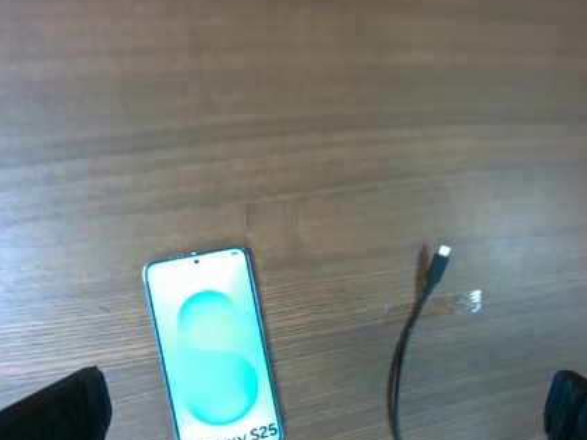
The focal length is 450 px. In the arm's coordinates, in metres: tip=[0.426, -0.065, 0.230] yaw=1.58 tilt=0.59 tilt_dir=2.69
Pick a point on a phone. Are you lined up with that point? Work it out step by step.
Phone: pixel (198, 284)
Going straight down, the gripper lands at: (237, 300)
Error right in the image ≈ -0.026 m
Error up in the image ≈ 0.011 m
Image right, in the arm's axes = (cos(yaw), sin(yaw)) = (cos(1.58), sin(1.58)) = (-0.009, 1.000)
Image up, in the arm's axes = (-sin(yaw), cos(yaw)) = (-1.000, -0.009)
Move = error right × image right + error up × image up = -0.026 × (-0.009, 1.000) + 0.011 × (-1.000, -0.009) = (-0.011, -0.026) m
New position = tip + move = (0.426, -0.065) + (-0.011, -0.026) = (0.415, -0.091) m
Distance to move = √((-0.011)² + (-0.026)²) = 0.028 m
Lined up (within 0.02 m)? 0.028 ≥ 0.02, so no
